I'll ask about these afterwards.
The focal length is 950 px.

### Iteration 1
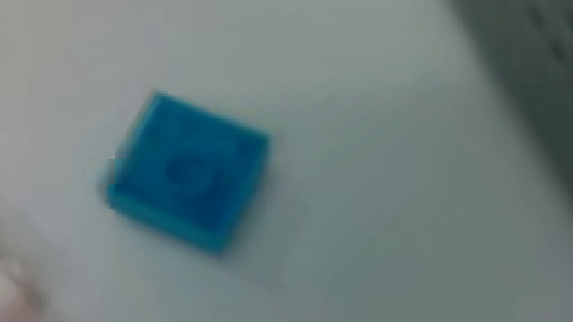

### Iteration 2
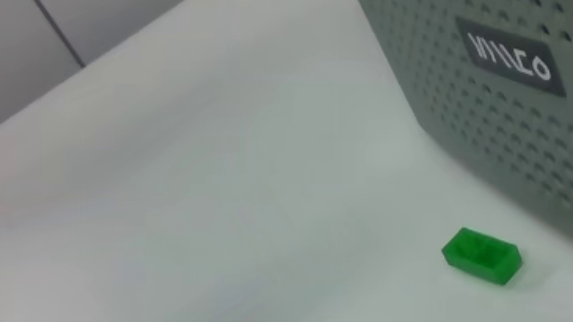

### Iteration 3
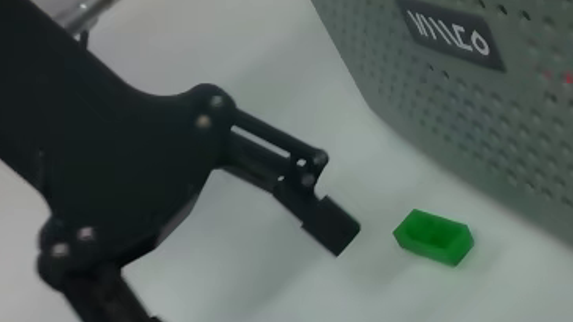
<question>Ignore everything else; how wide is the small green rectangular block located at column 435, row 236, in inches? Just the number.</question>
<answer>0.7</answer>
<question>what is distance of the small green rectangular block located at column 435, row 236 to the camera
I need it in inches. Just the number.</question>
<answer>15.4</answer>
